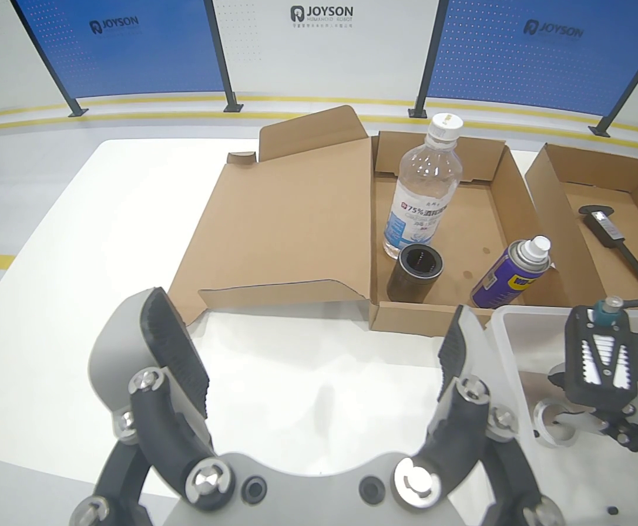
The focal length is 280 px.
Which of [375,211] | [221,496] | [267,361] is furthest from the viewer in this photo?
[375,211]

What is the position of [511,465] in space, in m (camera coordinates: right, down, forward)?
(0.052, 0.054, 0.068)

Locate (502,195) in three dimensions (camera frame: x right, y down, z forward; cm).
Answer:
(29.2, -10.7, 45.5)

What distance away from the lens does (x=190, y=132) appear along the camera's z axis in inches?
86.85

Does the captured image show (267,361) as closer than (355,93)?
Yes

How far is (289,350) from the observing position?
13.00 inches

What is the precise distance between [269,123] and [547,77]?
6.603 feet

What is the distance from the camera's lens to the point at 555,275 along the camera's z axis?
32.2 cm

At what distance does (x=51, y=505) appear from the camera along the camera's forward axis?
0.23 m

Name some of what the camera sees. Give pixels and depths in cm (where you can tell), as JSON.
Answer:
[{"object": "clear bottle", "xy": [425, 194]}, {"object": "blue spray can", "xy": [509, 271], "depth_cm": 29.8}, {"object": "black cylinder", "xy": [416, 271], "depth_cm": 31.0}, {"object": "ring", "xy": [550, 423]}, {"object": "bin", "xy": [506, 333]}]

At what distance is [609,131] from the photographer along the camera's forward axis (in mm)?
2148

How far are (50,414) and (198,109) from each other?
8.658 feet

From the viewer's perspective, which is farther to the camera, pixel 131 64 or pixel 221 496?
pixel 131 64

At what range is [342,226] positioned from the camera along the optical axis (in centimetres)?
36.8

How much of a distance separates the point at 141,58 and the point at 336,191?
8.878 ft

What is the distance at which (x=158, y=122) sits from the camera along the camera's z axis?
2328mm

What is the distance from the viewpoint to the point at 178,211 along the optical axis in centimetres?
47.6

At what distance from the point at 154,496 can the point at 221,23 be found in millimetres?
2600
